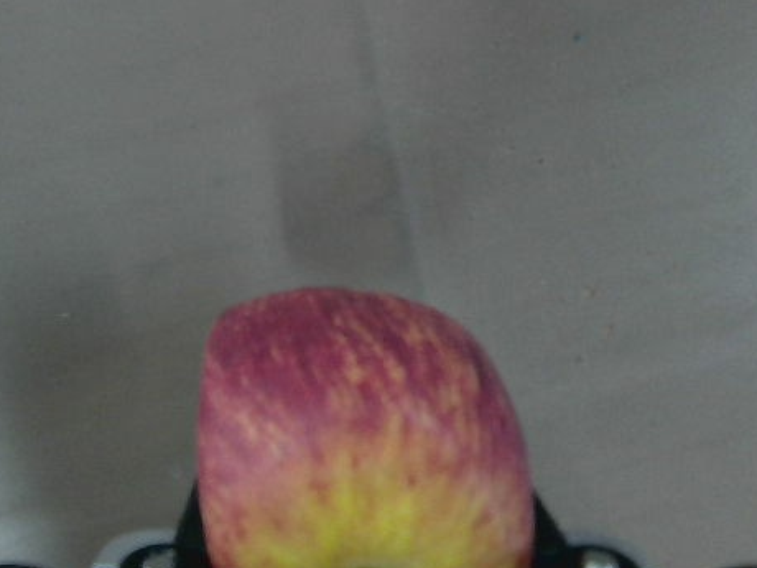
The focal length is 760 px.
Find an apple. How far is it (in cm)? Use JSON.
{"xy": [367, 498], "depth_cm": 10.5}
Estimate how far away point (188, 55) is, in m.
0.20
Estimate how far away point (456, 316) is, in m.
0.22
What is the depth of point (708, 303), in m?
0.22
